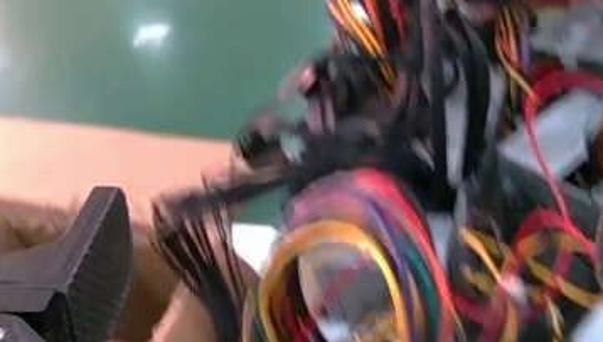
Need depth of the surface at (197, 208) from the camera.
About 0.350 m

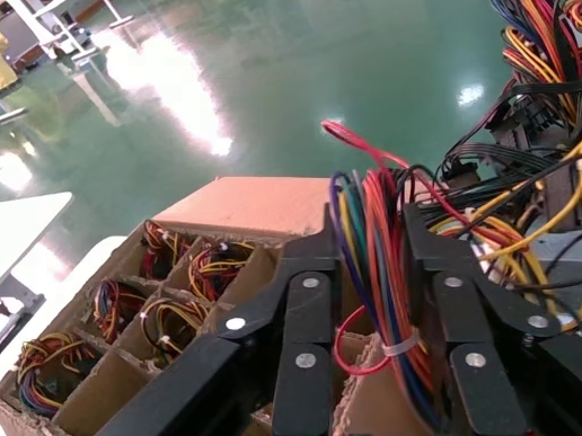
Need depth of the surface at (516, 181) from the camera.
About 0.256 m

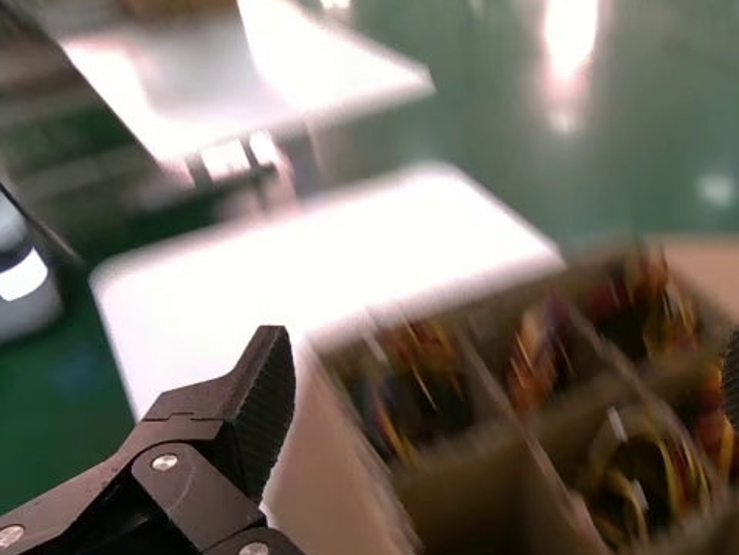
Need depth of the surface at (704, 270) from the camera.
About 0.438 m

